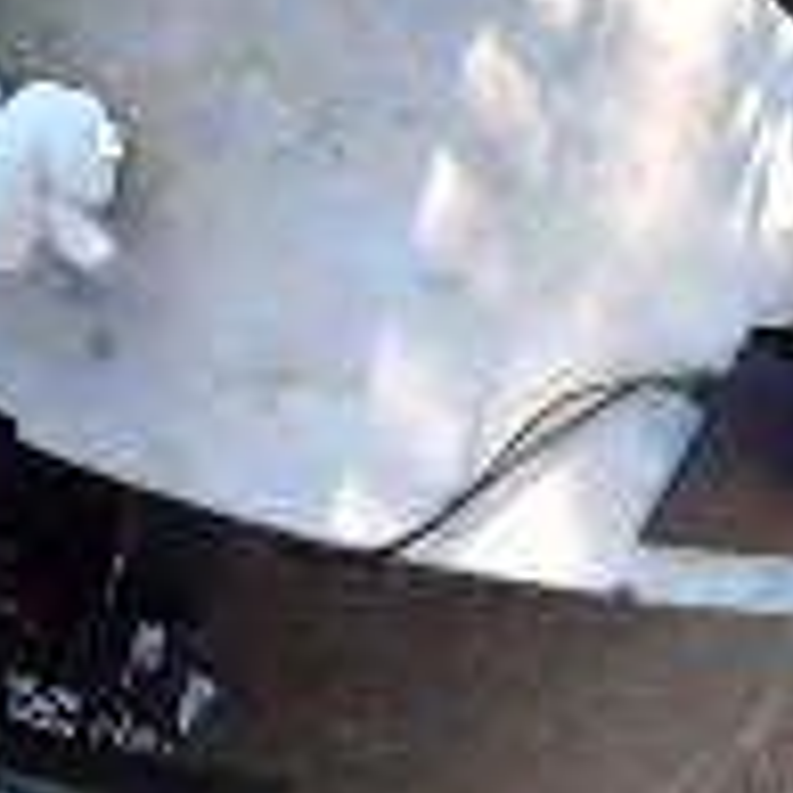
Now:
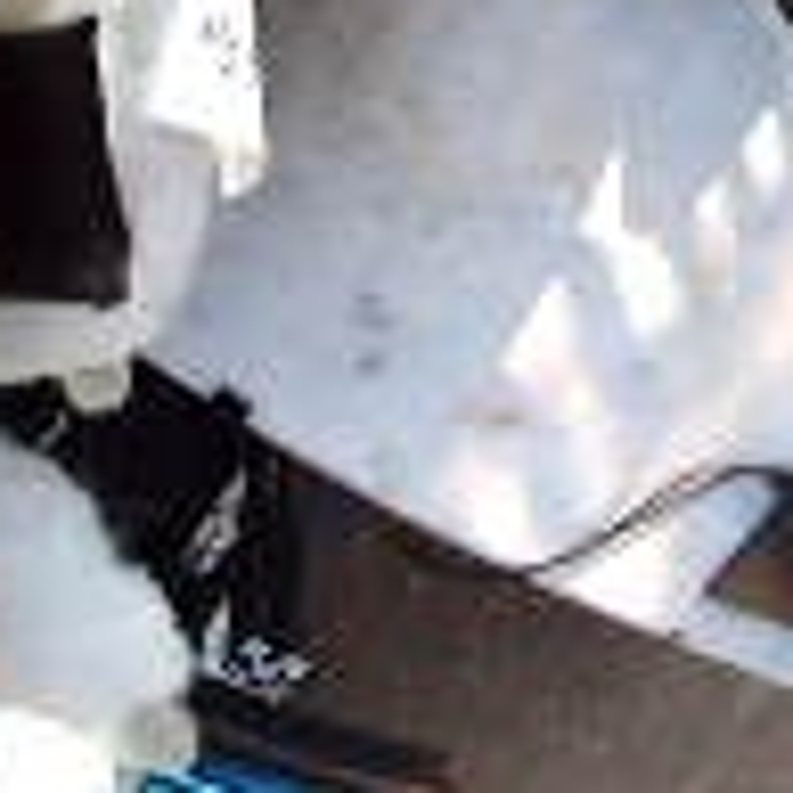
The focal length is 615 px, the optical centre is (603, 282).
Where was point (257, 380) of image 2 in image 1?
[1, 387]
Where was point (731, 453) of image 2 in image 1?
[612, 364]
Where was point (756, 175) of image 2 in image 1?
[541, 7]
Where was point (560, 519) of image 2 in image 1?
[401, 484]
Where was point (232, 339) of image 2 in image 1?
out of view
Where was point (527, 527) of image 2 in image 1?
[363, 501]
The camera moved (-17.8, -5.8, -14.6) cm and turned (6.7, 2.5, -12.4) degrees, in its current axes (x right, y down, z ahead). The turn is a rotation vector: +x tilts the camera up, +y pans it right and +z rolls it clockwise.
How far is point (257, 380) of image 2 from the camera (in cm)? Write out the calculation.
Same point in image 1: (1, 387)
Lens distortion: too large to triangulate
Estimated depth ≈ 44.7 cm
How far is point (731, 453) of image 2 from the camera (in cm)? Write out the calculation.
Same point in image 1: (612, 364)
Lens distortion: small
With the camera's turn undone = (612, 364) rotated by (-6.7, -2.5, 12.4) degrees = (559, 435)
Shift in x = 559 - 731 = -172 px
Pixels from centre = 559 - 603 = -44 px
Depth = (focal length · move right - pixels from centre · move ahead) / shift = (615 · (-17.8) - (-44) · (-14.6)) / (-172) = (-10947 - 642.4) / (-172) = -11589.4 / (-172) = 67.4 cm
